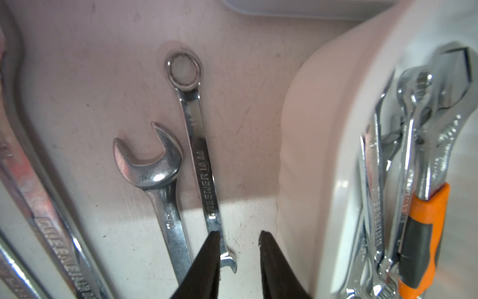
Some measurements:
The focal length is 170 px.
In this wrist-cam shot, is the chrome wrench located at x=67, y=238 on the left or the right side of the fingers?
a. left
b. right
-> a. left
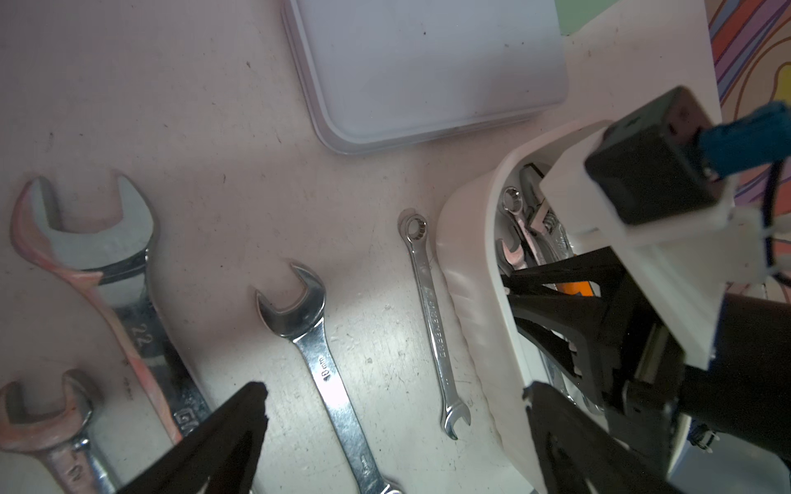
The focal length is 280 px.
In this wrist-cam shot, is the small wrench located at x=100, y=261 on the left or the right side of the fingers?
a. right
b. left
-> b. left
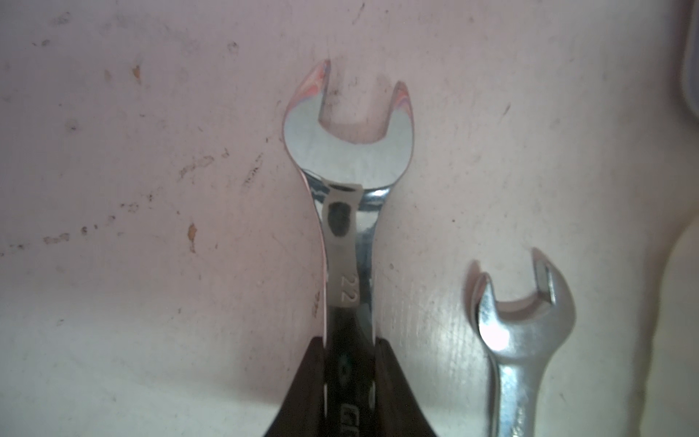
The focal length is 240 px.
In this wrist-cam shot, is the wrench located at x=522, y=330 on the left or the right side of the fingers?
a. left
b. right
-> b. right
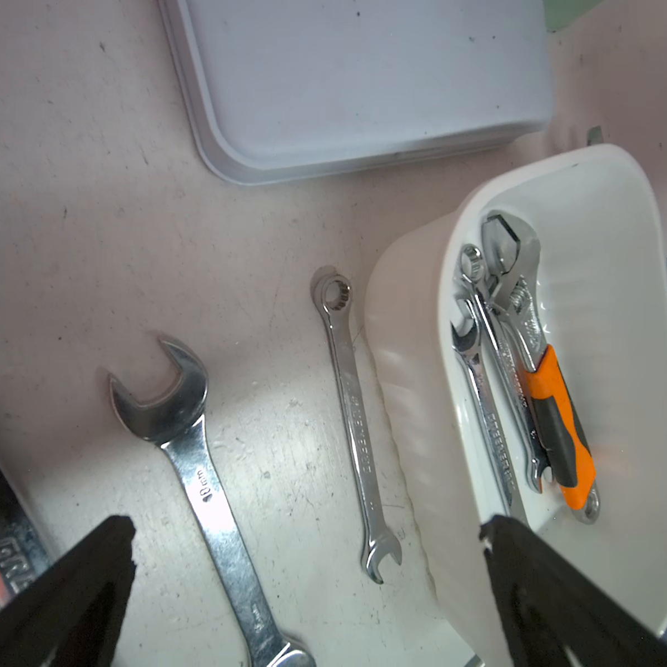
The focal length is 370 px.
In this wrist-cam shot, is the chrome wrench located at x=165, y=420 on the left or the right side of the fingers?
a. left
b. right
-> a. left
